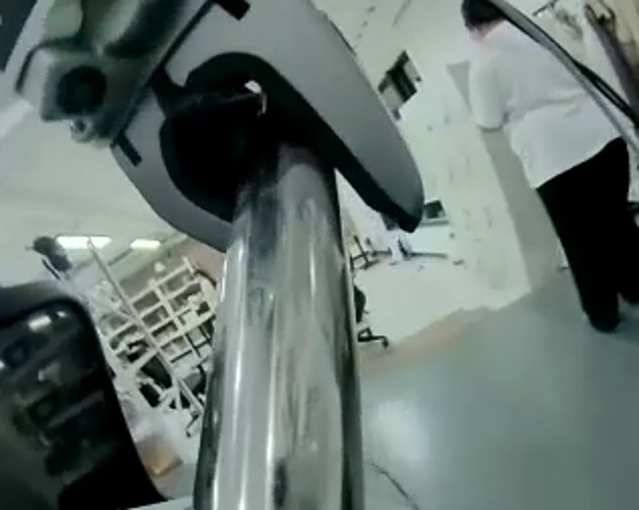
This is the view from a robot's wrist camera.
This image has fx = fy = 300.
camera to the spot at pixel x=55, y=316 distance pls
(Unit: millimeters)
Somewhere near 335 mm.
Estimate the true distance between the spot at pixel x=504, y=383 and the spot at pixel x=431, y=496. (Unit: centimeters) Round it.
Straight line: 63 cm.
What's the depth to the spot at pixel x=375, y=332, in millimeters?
The camera is 2959 mm from the spot at pixel x=375, y=332.
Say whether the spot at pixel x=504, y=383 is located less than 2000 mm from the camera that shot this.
Yep.
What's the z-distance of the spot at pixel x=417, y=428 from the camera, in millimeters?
Approximately 1148 mm.
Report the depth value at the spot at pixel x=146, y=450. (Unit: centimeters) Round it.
I'd say 175 cm.
